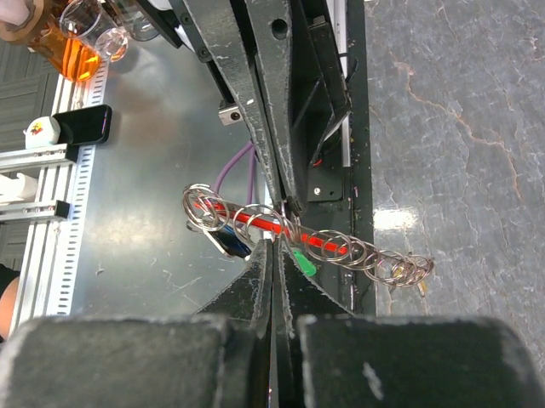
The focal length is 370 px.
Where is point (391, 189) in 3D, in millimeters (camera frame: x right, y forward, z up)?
(165, 508, 21)

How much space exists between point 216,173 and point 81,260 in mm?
282

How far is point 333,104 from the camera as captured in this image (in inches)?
8.39

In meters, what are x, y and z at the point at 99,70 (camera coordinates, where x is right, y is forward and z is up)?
(-0.347, 0.736, 0.267)

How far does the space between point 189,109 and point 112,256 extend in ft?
0.930

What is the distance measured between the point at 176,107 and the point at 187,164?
0.382 ft

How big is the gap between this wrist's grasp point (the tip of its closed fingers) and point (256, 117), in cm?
5.9

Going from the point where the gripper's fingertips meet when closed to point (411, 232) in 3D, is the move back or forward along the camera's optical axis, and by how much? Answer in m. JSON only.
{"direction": "forward", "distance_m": 0.336}

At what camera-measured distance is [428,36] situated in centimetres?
54.7

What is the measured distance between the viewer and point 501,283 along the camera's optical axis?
43.9 cm

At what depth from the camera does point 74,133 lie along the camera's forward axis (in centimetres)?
69.3

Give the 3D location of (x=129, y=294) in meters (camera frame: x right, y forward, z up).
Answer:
(-0.228, 0.587, -0.145)

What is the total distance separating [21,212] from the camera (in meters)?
0.670

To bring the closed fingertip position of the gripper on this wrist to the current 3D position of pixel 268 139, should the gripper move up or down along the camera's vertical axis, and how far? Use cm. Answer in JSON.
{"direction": "up", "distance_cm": 4.7}

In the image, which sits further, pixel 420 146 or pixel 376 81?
pixel 376 81

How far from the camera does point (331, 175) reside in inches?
20.89

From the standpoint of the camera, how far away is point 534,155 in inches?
18.23

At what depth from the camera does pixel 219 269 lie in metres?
0.552

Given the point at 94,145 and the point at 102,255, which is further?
the point at 94,145

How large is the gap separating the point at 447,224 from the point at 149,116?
52.6 cm

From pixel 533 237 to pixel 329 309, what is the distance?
47.5 centimetres

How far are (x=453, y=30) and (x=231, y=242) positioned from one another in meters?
0.536

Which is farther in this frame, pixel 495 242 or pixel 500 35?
pixel 500 35

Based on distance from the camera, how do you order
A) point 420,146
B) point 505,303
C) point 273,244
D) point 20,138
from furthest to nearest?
point 20,138
point 420,146
point 505,303
point 273,244

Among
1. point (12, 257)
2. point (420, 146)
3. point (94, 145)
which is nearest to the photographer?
point (420, 146)

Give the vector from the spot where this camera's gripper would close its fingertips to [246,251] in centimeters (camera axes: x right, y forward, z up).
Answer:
(-1.3, 3.7, -0.6)

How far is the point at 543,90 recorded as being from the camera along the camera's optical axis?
47.9 cm
